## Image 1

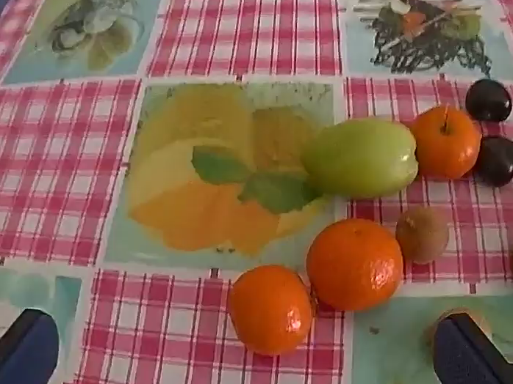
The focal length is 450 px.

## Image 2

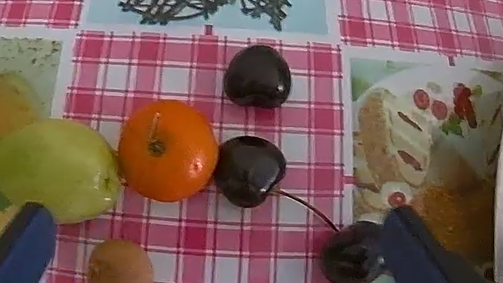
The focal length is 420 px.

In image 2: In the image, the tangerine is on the left.
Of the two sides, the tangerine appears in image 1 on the right.
